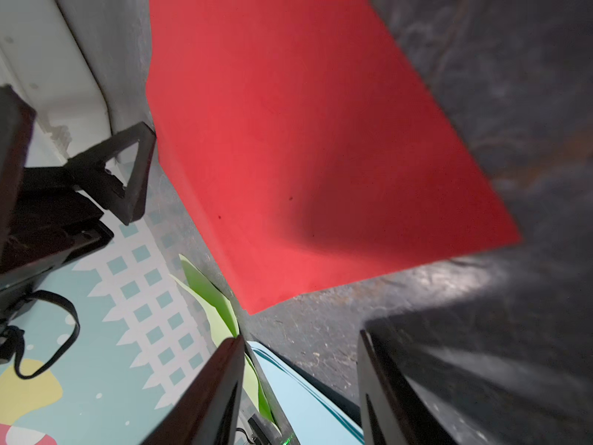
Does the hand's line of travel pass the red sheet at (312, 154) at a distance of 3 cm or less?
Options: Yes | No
No
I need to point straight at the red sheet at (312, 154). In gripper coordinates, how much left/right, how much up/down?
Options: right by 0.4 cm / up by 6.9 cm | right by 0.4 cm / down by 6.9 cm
right by 0.4 cm / up by 6.9 cm
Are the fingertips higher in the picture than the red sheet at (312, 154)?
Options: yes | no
no
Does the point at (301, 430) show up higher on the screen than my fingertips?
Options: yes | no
no
